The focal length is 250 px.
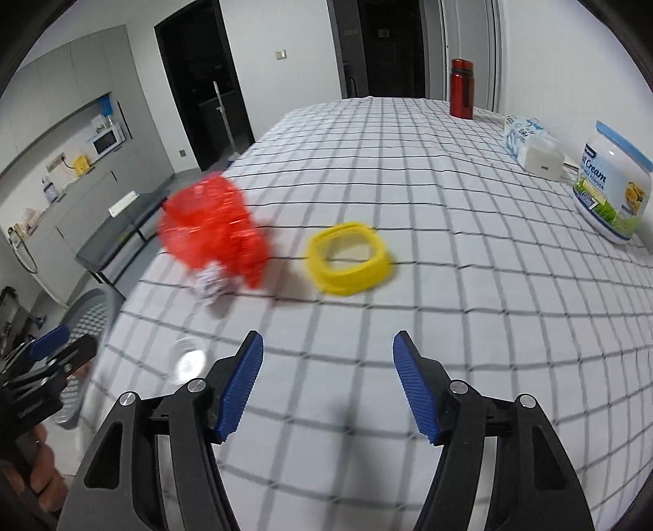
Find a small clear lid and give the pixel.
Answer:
[188,360]

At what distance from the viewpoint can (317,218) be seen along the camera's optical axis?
27.3 centimetres

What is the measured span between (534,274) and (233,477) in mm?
301

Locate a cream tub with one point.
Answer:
(612, 188)

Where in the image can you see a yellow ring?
(349, 257)

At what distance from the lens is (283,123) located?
610 mm

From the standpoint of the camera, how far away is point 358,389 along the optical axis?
15.0 cm

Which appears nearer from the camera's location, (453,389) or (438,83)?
(453,389)

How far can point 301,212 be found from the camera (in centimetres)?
28.5

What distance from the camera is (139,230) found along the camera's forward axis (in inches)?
66.38

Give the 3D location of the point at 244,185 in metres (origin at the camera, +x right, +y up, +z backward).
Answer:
(-0.131, 0.147, -0.360)

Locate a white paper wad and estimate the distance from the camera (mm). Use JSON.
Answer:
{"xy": [210, 284], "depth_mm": 203}

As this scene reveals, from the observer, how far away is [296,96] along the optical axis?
176.9cm

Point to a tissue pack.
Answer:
(531,147)

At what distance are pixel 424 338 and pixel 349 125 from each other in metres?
0.53

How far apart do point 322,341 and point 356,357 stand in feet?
0.09

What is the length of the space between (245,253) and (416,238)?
0.16m

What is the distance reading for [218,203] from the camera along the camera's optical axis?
0.23m

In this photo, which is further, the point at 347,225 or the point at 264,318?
the point at 347,225

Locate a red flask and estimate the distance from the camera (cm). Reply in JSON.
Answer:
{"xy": [461, 88], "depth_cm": 46.7}

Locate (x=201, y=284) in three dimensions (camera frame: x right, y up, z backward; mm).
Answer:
(-111, -5, -201)

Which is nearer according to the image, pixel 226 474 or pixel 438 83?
pixel 226 474

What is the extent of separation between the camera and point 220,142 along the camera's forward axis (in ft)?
8.75
